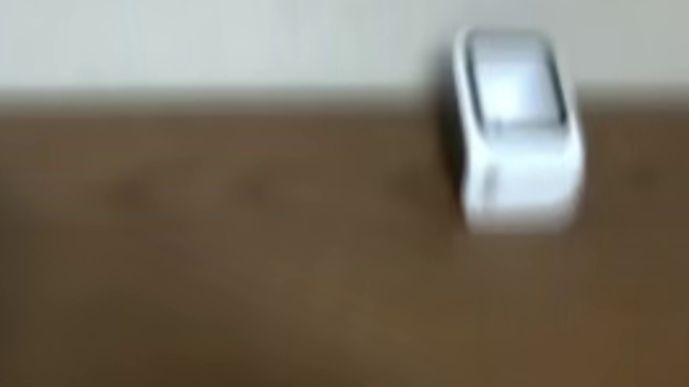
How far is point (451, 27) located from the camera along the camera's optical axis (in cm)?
65.6

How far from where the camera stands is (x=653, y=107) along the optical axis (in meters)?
0.739

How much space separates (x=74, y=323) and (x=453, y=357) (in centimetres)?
23.4

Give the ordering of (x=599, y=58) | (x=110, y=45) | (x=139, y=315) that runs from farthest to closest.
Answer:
(x=599, y=58), (x=110, y=45), (x=139, y=315)

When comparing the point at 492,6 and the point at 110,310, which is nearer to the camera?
the point at 110,310

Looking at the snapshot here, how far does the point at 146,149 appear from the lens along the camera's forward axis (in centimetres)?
64.2

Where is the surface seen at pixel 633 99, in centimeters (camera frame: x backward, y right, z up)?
(-74.1, 26.3, 8.5)

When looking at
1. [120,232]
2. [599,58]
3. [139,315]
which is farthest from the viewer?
[599,58]

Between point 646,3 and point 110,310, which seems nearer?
point 110,310

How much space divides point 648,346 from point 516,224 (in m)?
0.133

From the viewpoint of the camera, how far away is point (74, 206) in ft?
1.963

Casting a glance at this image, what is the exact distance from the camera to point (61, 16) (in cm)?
61.9

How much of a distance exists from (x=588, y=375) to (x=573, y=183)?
0.143 m

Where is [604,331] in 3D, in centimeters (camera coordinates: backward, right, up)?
(-56.5, 18.0, -9.5)

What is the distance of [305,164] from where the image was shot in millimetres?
646

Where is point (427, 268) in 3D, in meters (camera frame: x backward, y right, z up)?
(-0.589, 0.060, -0.053)

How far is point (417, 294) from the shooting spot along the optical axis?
1.876 feet

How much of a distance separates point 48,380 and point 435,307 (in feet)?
0.784

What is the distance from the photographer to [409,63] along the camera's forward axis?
2.223 ft

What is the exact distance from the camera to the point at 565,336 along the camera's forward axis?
0.560m

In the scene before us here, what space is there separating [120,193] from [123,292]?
0.279ft

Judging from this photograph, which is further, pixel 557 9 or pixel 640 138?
pixel 640 138

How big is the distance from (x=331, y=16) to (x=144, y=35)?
0.135 metres
